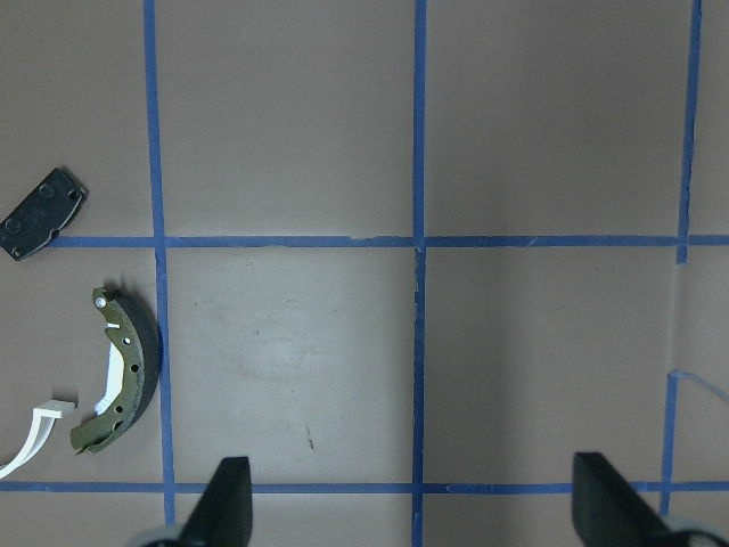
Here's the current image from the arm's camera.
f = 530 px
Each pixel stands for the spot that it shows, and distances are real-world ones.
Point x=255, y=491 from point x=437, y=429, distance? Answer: 18.6 cm
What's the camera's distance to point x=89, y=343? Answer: 49.8 cm
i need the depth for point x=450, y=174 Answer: 47.5 cm
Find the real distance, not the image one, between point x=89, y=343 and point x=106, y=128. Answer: 19.8 cm
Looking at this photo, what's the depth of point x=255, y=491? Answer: 51.5 cm
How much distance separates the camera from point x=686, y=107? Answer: 46.6 cm
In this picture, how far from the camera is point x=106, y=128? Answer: 46.8 cm
